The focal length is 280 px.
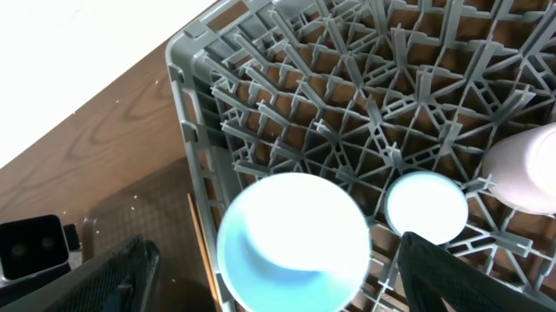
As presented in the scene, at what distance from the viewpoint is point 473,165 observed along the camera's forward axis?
0.965 feet

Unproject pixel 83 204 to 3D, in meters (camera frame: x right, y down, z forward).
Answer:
(-0.396, 0.104, 0.578)

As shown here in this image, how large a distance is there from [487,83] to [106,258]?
1.186 feet

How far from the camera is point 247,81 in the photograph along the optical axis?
0.424 m

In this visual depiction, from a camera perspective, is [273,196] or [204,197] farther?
[204,197]

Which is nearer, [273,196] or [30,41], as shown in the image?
[273,196]

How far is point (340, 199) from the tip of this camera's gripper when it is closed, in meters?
0.143

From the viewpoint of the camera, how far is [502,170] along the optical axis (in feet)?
0.759

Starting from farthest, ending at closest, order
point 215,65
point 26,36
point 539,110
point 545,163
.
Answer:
point 26,36
point 215,65
point 539,110
point 545,163

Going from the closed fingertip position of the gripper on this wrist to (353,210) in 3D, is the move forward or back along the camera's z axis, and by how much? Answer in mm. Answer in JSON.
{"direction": "forward", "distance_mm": 127}

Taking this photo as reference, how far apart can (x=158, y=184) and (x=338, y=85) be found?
342 mm

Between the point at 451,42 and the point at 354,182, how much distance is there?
191 millimetres

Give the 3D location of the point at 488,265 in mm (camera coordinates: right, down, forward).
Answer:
(200, 104, 261)

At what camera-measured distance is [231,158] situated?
0.413 meters

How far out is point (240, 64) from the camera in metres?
0.457

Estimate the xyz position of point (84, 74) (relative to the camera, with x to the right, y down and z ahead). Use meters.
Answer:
(-0.390, -0.165, 0.571)

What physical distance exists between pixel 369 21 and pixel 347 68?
118 mm

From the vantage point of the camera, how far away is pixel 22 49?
483 mm

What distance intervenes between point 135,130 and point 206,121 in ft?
0.748

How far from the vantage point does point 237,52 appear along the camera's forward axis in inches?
17.67

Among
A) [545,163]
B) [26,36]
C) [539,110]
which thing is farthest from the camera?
[26,36]

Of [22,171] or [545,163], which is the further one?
[22,171]

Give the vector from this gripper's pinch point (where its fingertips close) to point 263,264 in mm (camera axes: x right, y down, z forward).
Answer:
(-10, 64, 157)

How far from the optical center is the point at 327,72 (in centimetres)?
38.3

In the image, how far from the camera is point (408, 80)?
33.3 centimetres

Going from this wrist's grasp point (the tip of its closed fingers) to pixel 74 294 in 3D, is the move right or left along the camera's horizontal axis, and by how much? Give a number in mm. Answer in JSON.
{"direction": "left", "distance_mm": 44}

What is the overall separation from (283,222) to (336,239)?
49 mm
